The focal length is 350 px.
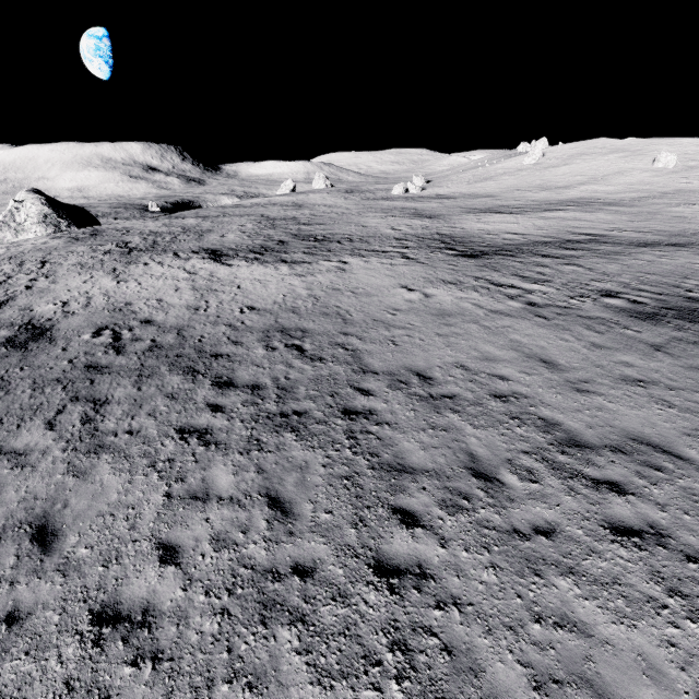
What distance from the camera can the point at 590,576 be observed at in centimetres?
532

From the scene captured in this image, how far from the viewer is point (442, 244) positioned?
96.3 ft

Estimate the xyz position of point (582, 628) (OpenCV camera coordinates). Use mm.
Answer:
(3154, 3774, 4727)

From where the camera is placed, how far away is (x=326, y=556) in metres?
5.72

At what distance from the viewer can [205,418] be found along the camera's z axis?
9086mm

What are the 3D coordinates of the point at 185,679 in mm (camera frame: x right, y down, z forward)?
(-2056, 4132, 4371)

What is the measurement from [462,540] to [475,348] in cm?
745

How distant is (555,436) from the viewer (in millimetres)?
8094

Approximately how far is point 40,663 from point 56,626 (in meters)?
0.44

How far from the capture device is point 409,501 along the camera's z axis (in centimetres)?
662

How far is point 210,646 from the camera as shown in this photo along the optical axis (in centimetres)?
468

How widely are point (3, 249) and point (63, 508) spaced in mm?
43802

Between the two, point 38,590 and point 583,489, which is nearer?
point 38,590

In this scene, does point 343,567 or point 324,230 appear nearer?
point 343,567

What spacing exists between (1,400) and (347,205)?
5770 centimetres

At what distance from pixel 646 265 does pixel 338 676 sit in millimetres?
26368

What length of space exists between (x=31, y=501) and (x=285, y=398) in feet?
18.4

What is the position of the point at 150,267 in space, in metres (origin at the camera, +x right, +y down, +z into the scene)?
(-14.22, -5.88, 24.94)

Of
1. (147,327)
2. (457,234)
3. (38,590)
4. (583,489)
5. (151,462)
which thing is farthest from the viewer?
(457,234)

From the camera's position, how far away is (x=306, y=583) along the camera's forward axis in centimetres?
535

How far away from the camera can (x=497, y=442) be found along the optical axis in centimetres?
796

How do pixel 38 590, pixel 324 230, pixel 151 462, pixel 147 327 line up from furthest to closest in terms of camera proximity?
pixel 324 230 → pixel 147 327 → pixel 151 462 → pixel 38 590

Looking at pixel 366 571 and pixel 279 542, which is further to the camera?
pixel 279 542
